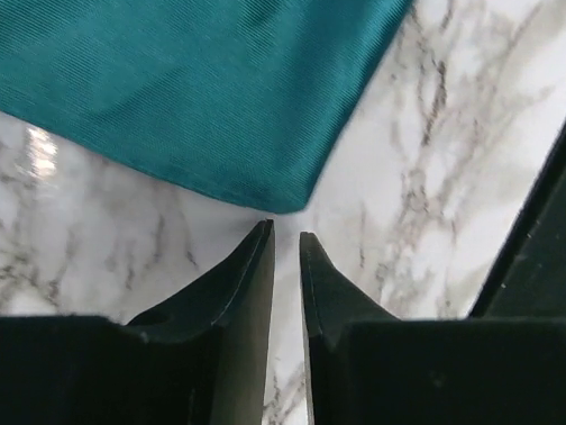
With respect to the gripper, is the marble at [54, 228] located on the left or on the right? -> For the marble at [54, 228], it's left.
